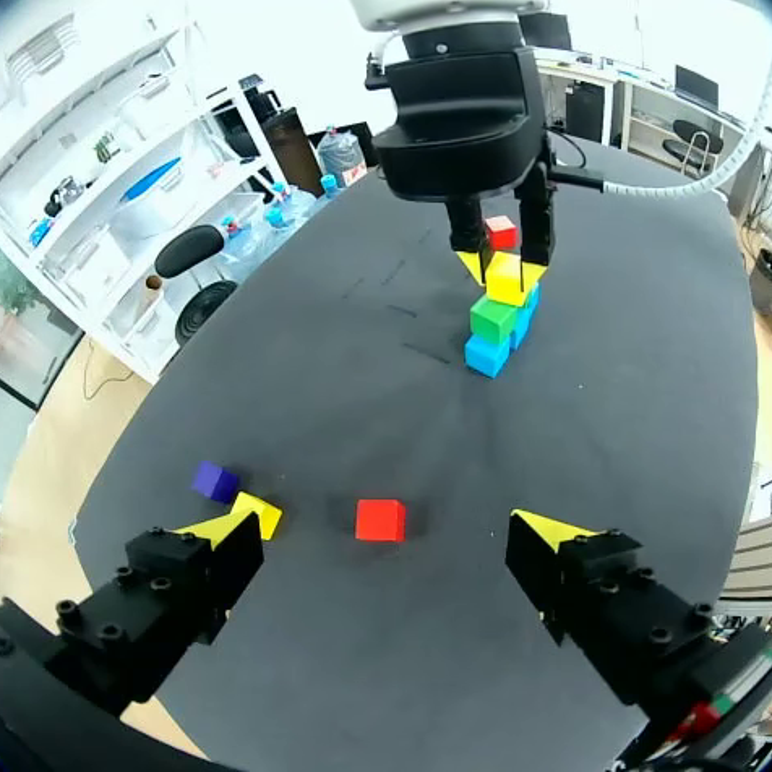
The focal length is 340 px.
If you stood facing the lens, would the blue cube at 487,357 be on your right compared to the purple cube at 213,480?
no
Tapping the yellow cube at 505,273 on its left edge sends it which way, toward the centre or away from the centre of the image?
away from the centre
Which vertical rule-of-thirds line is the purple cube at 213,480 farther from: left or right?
right
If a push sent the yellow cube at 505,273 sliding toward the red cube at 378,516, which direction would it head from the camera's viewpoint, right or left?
left
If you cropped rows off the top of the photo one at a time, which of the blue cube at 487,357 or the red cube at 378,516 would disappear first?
the blue cube
